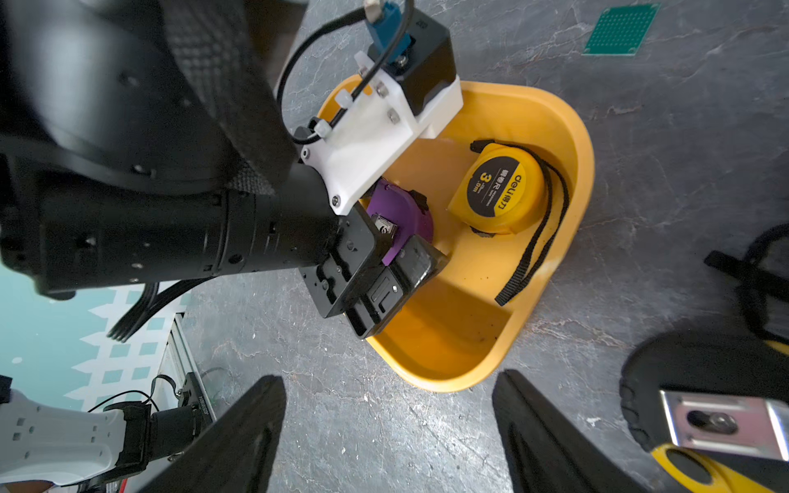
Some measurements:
Question: Tell me the sideways distance I'd have to cover to line up with the small green card at 623,23. (in cm)
Answer: Right 15.0 cm.

Question: Tell me the sideways distance I'd have to cover to line up with the tape measure at 497,201. (in cm)
Answer: Right 7.0 cm.

Question: how far is the tape measure at 497,201 off the gripper line vertically in the hand cam
(in cm)
Answer: Up 2.8 cm.

Question: How far forward of the tool tip is the small green card at 623,23, along the tool axis in cm?
Answer: About 15.6 cm.

Question: How far forward, along the gripper's axis, is the tape measure at 497,201 from the tips of the jaws in cm?
Answer: About 11.0 cm.

